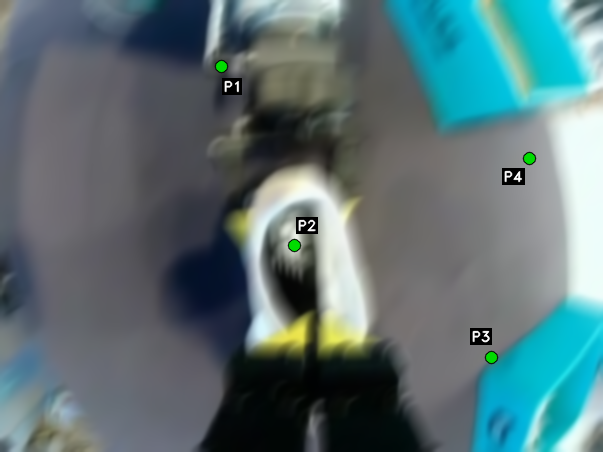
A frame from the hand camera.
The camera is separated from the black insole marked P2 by 10 inches.
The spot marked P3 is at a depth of 15 inches.
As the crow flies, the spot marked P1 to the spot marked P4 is 19 inches.
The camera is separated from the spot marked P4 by 14 inches.
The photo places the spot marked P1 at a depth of 8 inches.
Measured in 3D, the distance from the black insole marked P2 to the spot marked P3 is 16 inches.
